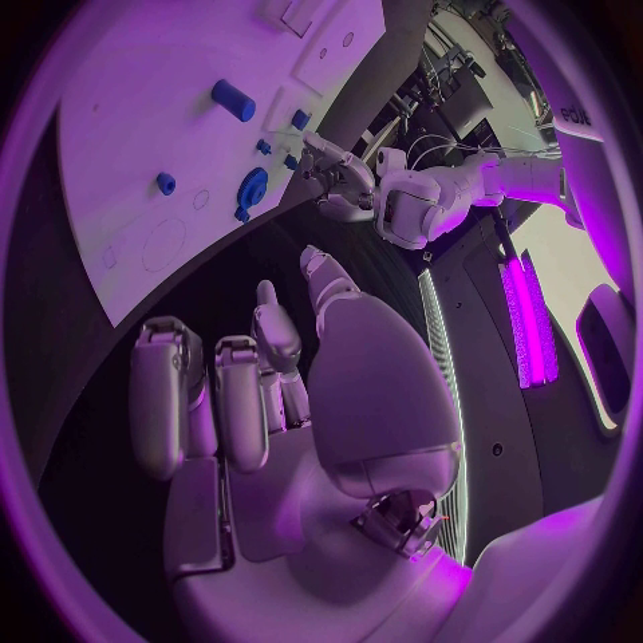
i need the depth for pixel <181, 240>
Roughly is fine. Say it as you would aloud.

eighteen centimetres

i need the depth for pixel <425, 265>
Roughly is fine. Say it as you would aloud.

two hundred forty-eight centimetres

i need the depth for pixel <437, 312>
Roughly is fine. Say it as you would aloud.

one hundred eighty-six centimetres

